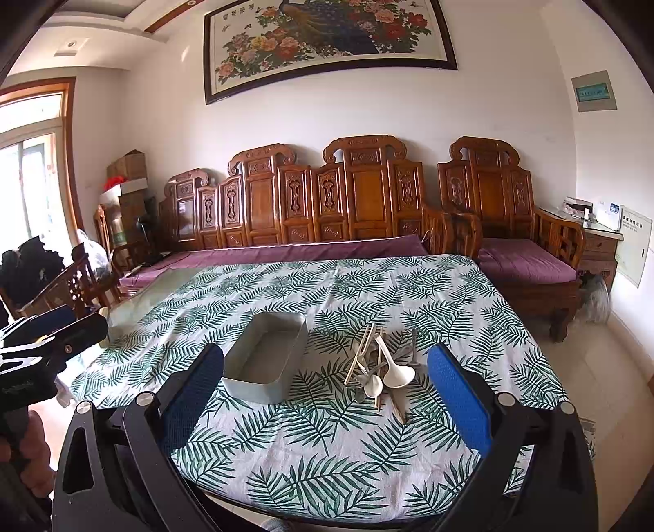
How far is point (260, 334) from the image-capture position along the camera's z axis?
55.2 cm

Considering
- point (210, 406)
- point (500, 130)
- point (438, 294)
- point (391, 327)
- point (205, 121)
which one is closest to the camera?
point (210, 406)

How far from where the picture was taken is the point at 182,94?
1.446 m

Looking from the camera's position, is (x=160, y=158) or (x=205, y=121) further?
(x=160, y=158)

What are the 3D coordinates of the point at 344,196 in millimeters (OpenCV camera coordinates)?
(116, -491, 1500)

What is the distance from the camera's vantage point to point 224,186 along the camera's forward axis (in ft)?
5.440

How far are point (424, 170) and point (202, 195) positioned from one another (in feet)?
5.244

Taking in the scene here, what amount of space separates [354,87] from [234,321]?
153.6cm

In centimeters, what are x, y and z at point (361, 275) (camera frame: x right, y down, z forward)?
(11.4, -0.2, 79.9)

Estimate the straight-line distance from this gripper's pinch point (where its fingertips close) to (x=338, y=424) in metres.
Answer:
0.279

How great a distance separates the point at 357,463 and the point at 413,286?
0.523 meters

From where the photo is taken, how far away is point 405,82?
119.5 cm

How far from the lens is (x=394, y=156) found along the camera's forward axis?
54.09 inches

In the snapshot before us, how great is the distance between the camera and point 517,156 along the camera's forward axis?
1.158 m

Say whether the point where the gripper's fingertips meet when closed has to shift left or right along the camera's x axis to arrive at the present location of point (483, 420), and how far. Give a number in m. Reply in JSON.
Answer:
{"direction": "right", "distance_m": 0.051}

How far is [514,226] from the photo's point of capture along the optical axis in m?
1.272

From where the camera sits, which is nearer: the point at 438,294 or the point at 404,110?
the point at 438,294

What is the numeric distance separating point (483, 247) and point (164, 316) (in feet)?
4.775

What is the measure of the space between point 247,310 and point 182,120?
74.57 inches

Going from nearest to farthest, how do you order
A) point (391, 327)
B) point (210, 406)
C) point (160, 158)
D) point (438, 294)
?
point (210, 406) → point (391, 327) → point (438, 294) → point (160, 158)

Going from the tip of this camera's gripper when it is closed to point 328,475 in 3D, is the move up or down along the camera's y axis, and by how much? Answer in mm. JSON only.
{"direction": "down", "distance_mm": 225}

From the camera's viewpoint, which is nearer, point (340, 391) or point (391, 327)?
point (340, 391)

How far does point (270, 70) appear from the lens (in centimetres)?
128.1

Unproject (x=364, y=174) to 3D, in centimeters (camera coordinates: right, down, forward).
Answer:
(24.1, -62.0, 144.5)

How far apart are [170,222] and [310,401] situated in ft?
6.720

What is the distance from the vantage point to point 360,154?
1.417 metres

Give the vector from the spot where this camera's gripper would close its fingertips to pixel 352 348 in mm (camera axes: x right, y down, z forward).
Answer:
(54, 110, 365)
